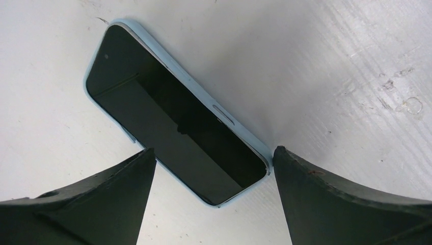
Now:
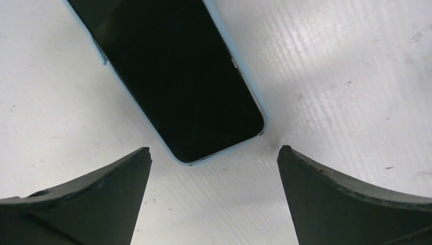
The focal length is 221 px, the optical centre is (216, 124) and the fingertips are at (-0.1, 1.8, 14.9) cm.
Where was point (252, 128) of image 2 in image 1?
[260, 171]
